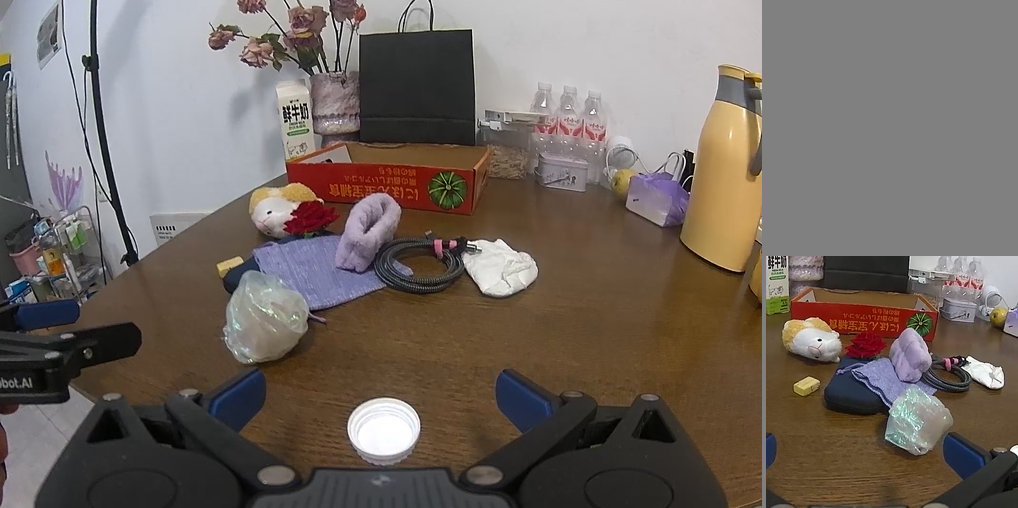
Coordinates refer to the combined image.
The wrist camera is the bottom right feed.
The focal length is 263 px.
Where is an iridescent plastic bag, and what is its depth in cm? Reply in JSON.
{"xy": [915, 420], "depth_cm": 23.5}
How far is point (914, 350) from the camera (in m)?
0.36
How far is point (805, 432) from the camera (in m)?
0.27
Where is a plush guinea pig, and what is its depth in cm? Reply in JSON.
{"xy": [811, 340], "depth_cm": 40.9}
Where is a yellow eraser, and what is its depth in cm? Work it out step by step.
Position in the image: (805, 386)
Edge pixels: (795, 393), (818, 379)
Span in pixels = √((818 - 795)² + (393 - 379)²) = 27 px
Real span ≈ 3.5 cm
Depth = focal length × real span / span in pixels = 263 × 3.5 / 27 = 34.1 cm
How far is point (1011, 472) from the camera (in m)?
0.08
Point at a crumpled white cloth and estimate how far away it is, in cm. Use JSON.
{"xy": [985, 372], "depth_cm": 41.5}
